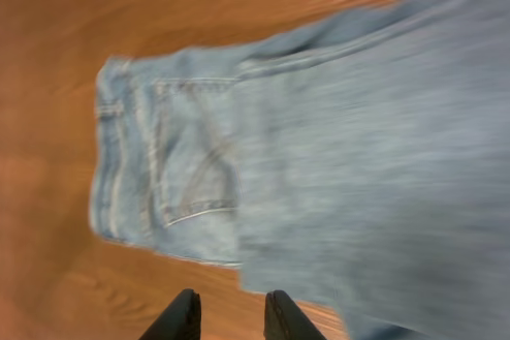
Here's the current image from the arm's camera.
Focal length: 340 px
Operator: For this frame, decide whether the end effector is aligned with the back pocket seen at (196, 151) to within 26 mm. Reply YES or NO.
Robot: NO
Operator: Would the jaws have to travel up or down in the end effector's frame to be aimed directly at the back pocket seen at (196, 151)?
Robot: down
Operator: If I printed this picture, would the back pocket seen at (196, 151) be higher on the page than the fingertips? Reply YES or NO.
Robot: YES
